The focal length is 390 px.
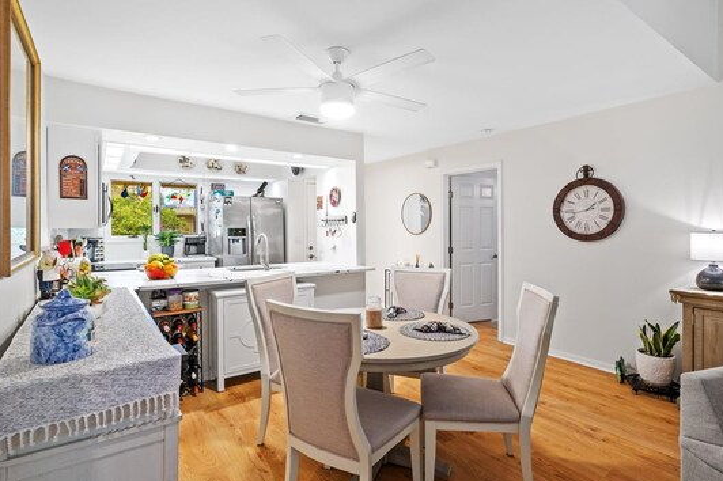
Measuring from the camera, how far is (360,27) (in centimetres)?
209

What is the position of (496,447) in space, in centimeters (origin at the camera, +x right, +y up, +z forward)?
(79, -121, 236)

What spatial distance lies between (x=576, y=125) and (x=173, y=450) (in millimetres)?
4051

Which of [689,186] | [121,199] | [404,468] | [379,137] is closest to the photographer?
[404,468]

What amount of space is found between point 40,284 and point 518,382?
2.43 meters

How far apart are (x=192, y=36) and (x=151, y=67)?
1.96 ft

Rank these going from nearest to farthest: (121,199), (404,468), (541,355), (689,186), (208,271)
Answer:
(541,355) → (404,468) → (689,186) → (208,271) → (121,199)

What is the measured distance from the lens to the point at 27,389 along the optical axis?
93cm

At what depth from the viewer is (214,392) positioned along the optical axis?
10.4 feet

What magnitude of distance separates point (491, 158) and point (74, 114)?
4012 millimetres

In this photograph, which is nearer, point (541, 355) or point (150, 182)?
point (541, 355)

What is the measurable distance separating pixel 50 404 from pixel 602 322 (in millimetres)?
3967

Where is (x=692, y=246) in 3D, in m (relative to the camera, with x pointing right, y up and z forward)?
(2.40, -0.04, 2.87)

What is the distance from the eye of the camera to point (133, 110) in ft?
10.1

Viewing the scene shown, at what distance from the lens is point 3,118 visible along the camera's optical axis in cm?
121

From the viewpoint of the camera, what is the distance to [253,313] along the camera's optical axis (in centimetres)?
232

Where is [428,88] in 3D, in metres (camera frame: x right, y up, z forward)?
(0.52, 1.17, 2.97)

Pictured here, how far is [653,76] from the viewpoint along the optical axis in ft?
8.92

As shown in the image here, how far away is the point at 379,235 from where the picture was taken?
6.35 meters

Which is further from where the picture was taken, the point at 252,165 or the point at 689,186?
the point at 252,165

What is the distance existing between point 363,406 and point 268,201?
4793 mm

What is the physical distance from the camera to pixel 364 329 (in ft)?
7.48

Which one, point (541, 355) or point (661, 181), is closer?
point (541, 355)
